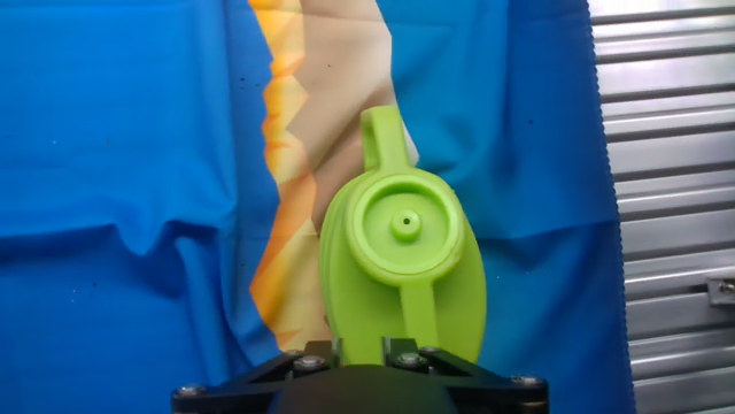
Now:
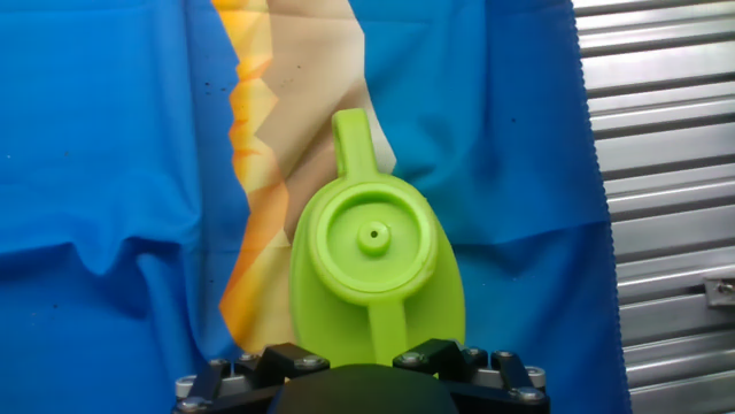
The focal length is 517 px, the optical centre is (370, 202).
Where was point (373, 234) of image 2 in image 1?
[406, 221]
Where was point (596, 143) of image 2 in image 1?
[608, 146]
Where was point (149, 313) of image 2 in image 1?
[185, 294]
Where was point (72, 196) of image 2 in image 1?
[114, 181]
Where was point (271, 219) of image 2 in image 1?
[299, 208]
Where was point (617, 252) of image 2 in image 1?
[625, 250]
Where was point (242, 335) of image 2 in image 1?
[271, 317]
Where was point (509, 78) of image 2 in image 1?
[527, 82]
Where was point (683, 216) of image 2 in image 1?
[689, 218]
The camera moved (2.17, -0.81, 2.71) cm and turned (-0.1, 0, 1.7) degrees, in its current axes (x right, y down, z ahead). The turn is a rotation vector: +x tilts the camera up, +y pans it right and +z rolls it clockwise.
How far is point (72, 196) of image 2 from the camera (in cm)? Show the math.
In image 1: (114, 181)
Lens distortion: small
With the camera's turn undone = (114, 181) rotated by (0.1, 0, -1.7) degrees = (113, 188)
Shift in x = 113 - 72 = 41 px
Pixels from centre = 113 - 370 = -257 px
Depth = (focal length * move right - pixels from centre * move ahead) / shift = (517 * 2.17 - (-257) * 2.71) / 41 = (1121.89 - (-696.47)) / 41 = 1818.36 / 41 = 44.4 cm
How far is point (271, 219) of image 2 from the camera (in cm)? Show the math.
In image 1: (299, 208)
Lens distortion: small
With the camera's turn undone = (299, 208) rotated by (0.1, 0, -1.7) degrees = (299, 209)
Shift in x = 299 - 271 = 28 px
Pixels from centre = 299 - 370 = -71 px
Depth = (focal length * move right - pixels from centre * move ahead) / shift = (517 * 2.17 - (-71) * 2.71) / 28 = (1121.89 - (-192.41)) / 28 = 1314.3 / 28 = 46.9 cm
